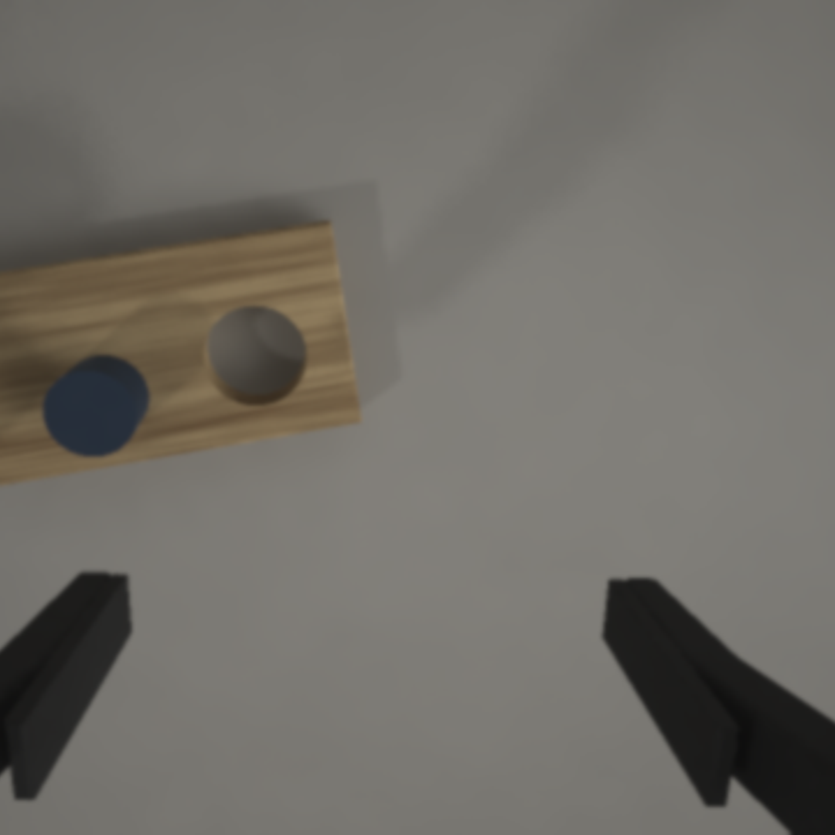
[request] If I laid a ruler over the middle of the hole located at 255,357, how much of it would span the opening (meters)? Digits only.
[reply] 0.020
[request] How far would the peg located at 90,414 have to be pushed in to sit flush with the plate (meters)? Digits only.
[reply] 0.012
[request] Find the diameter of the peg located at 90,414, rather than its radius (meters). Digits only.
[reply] 0.016
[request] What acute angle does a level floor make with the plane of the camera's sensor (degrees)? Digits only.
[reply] 21
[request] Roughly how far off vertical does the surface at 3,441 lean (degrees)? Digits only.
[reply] 90
